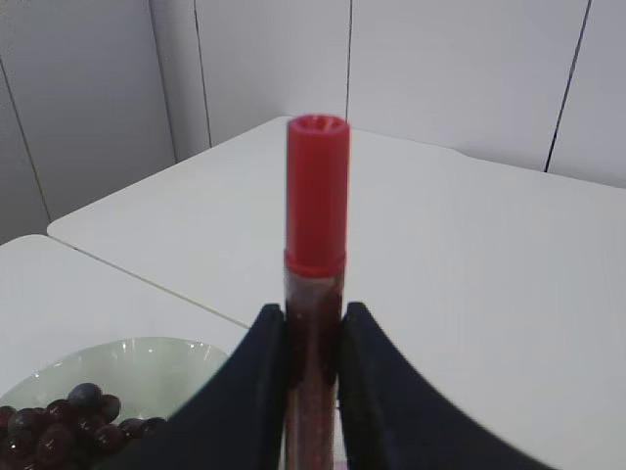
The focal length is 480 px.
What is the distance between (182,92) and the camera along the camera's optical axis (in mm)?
1261

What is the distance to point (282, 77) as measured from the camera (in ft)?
3.518

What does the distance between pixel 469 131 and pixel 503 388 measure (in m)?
0.575

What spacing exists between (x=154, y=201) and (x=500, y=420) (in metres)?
0.579

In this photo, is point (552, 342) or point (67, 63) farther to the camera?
point (67, 63)

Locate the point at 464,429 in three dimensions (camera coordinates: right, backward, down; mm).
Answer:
(21, -69, 30)

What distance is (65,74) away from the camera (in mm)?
1027

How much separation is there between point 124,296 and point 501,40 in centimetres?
70.1

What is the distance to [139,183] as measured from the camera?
0.819 m

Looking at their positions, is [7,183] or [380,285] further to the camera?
[7,183]

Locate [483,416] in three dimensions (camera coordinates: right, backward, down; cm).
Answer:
(14.3, -41.0, 16.9)

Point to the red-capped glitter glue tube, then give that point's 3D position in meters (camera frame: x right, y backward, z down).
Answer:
(314, 293), at (0.000, -0.102, 0.016)

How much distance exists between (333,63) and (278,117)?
20.8 cm

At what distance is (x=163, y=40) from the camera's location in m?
1.209

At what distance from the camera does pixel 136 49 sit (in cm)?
116.4

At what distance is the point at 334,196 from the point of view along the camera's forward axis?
9.5 cm

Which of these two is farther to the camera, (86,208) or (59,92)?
(59,92)

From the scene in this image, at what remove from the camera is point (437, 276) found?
57.9 cm
